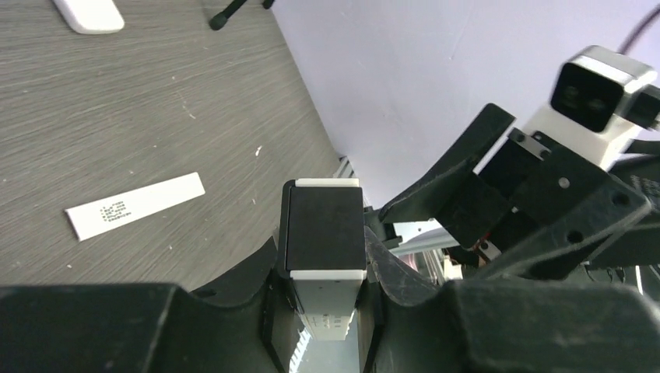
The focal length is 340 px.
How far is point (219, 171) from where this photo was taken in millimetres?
447

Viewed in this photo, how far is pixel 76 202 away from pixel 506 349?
345 millimetres

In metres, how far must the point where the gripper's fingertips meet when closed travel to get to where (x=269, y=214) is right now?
0.38

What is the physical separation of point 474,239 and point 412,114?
1.833 ft

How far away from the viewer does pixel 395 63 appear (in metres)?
0.72

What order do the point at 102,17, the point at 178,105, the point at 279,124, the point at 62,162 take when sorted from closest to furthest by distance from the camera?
the point at 62,162 < the point at 102,17 < the point at 178,105 < the point at 279,124

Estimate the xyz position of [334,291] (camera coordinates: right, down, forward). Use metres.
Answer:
(0.001, 0.028, 0.090)

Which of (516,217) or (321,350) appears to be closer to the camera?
(516,217)

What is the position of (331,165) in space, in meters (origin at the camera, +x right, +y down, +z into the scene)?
(0.005, -0.051, 0.780)

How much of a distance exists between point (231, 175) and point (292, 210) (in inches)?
15.73

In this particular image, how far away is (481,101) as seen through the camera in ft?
2.34

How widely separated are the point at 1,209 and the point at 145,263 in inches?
4.66

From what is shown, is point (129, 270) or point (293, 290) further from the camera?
point (129, 270)

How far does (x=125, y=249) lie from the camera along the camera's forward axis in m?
0.31

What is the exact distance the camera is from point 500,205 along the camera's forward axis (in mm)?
239

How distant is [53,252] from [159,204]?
0.344 ft

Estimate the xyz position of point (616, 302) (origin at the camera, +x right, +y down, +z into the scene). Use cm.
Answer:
(2.9, 1.2, 3.3)

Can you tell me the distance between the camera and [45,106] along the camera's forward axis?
0.28 metres

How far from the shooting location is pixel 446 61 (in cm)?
69.5

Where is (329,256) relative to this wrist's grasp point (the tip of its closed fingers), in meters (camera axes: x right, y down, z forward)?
(0.003, -0.001, -0.066)

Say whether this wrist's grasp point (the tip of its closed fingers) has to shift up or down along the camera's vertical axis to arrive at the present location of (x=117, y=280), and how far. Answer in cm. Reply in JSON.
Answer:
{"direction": "down", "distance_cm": 6.6}

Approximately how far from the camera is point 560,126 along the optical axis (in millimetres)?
230

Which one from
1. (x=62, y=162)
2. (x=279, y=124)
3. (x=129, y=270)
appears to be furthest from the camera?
(x=279, y=124)

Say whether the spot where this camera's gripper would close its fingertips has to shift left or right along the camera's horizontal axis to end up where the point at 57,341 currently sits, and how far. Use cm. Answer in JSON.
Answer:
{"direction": "left", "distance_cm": 2.2}

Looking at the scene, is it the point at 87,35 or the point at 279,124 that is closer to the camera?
the point at 87,35

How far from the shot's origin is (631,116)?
19.8cm

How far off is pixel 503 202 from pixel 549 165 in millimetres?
38
